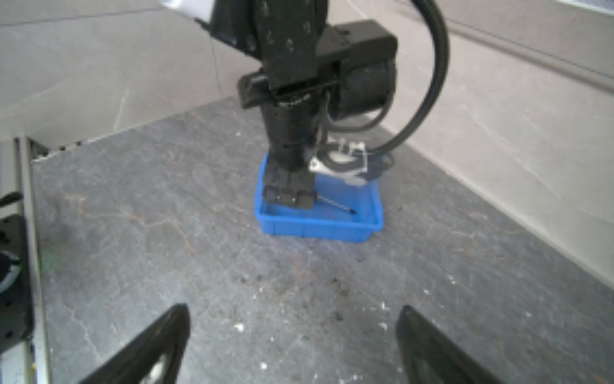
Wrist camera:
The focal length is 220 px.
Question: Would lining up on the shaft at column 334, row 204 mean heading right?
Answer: Yes

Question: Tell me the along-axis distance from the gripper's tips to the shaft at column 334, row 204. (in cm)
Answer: 29 centimetres

